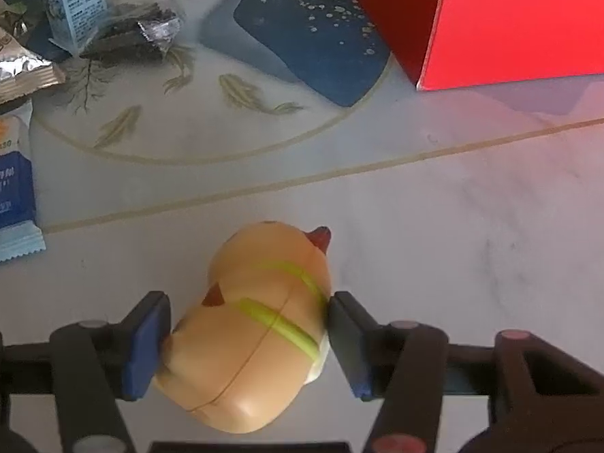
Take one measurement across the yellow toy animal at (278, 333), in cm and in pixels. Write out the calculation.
Real span ≈ 3.7 cm
Opposite edges: (208, 292), (324, 360)
Span in the image = √((324 − 208)² + (360 − 292)²) = 134 px
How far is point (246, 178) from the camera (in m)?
0.235
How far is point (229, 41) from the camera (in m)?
0.304
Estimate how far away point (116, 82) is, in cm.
28.3
